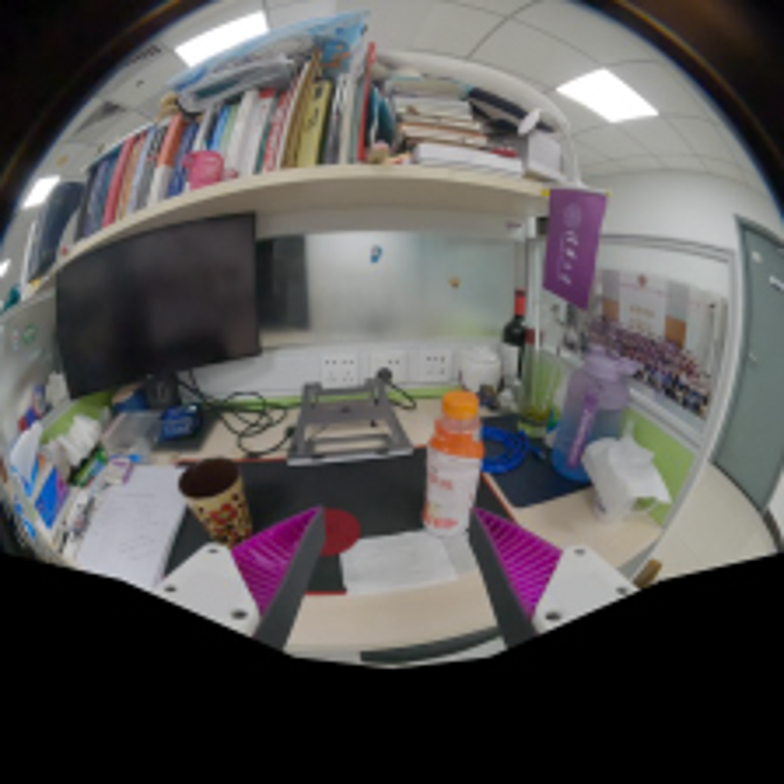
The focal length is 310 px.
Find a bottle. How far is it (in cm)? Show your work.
Location: (456, 449)
Endpoints: (427, 462), (480, 465)
Size in the image = √((480 - 427)² + (465 - 462)²) = 53 px
Actual size ≈ 5.7 cm
Depth = focal length · actual size / size in the image = 310 · 5.7 / 53 = 33.3 cm
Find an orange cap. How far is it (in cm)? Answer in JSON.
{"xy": [456, 404], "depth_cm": 28.9}
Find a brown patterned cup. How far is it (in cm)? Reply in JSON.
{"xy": [197, 484], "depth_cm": 33.3}
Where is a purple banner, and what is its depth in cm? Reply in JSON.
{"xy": [575, 215], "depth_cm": 36.0}
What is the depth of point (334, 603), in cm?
27.6
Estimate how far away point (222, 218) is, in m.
0.47
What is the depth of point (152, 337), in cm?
48.7
